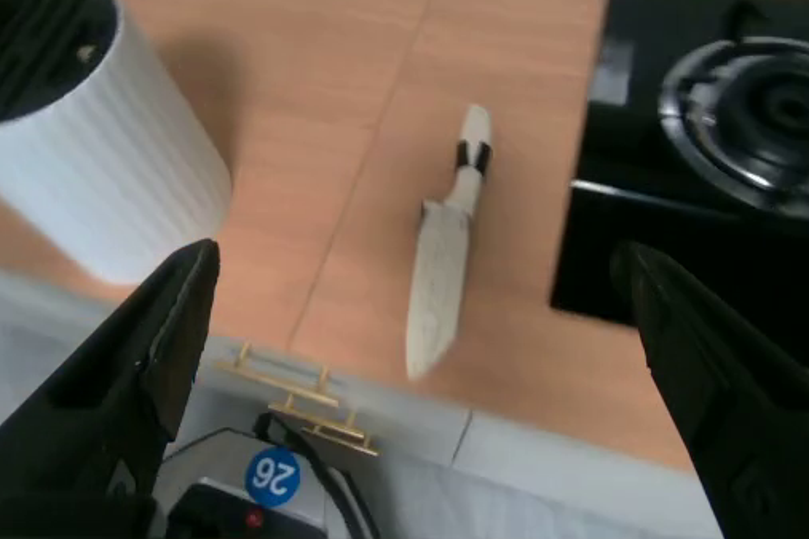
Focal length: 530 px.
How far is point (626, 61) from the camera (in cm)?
54.2
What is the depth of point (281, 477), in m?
0.77
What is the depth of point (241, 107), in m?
0.55
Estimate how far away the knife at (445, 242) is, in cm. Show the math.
Actual size ≈ 4.6 cm
Edges: (418, 237), (470, 247)
Apparent size = √((470 − 418)² + (247 − 237)²) = 53 px
Depth = focal length × actual size ÷ apparent size = 530 × 4.6 ÷ 53 = 46.0 cm
